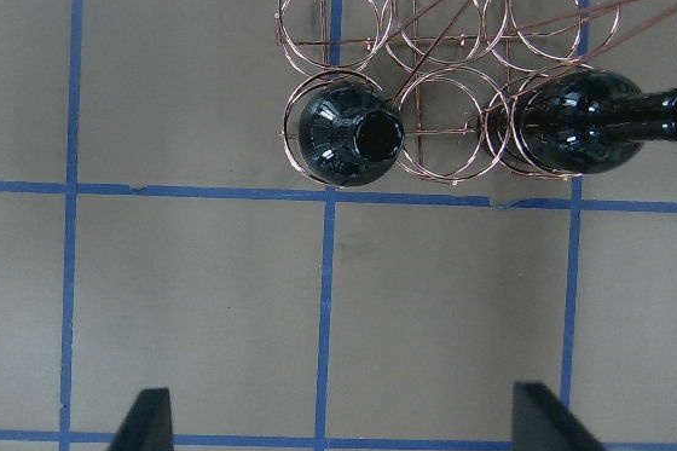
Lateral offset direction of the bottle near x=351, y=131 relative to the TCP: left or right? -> right
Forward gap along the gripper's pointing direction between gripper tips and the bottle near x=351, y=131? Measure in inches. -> 5.2in
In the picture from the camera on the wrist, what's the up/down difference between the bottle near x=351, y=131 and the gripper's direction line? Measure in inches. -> 3.0in up
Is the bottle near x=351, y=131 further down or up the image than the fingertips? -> up
